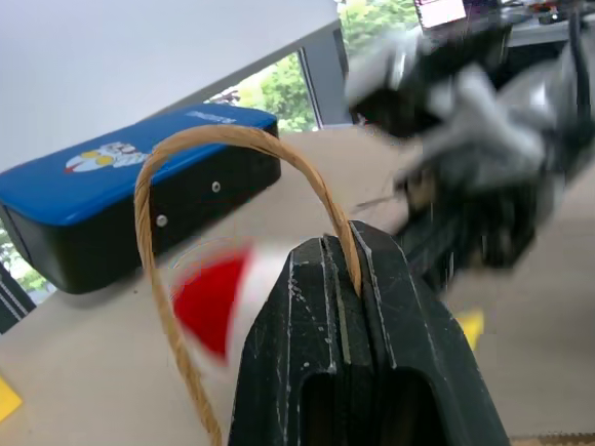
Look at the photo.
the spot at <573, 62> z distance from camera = 20.2 centimetres.
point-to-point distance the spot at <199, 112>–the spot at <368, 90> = 48.2 centimetres.
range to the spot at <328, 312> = 6.3 centimetres.
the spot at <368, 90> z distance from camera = 18.4 centimetres.
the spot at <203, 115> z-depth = 60.7 centimetres.
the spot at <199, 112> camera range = 61.6 centimetres.
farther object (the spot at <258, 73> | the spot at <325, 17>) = The spot at <325, 17>.
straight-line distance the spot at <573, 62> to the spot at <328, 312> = 21.7 centimetres.
